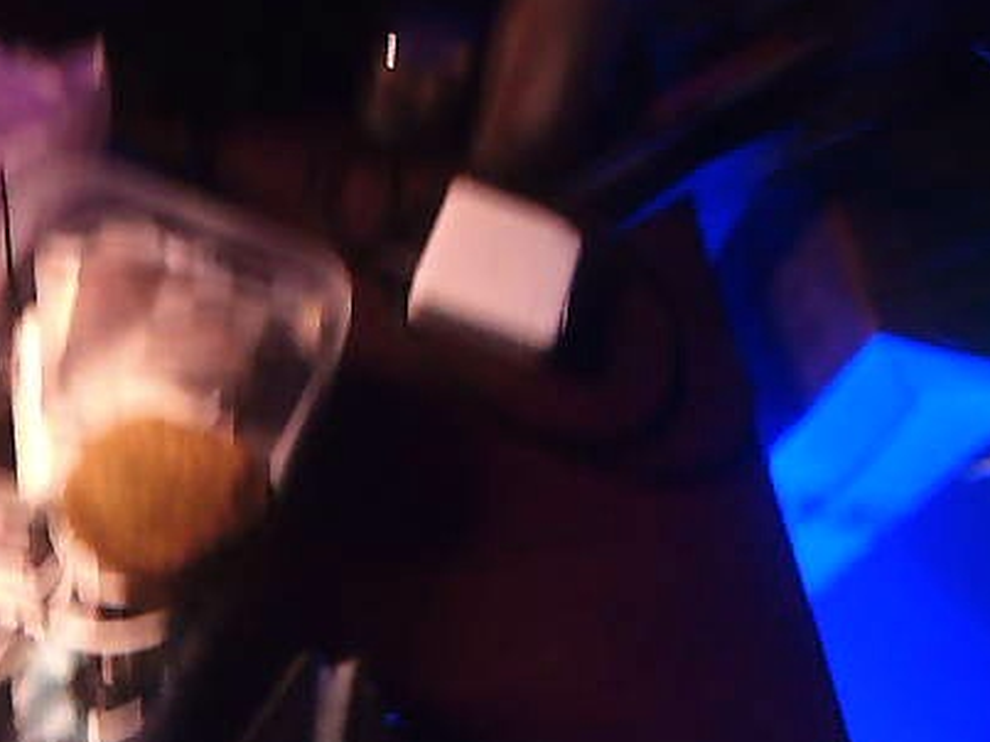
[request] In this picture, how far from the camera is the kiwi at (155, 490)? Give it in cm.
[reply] 36.6
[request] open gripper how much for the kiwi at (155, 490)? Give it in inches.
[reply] 2.3
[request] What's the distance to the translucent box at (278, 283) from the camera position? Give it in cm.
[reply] 45.3
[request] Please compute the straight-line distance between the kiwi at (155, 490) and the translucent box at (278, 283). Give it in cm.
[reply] 11.1
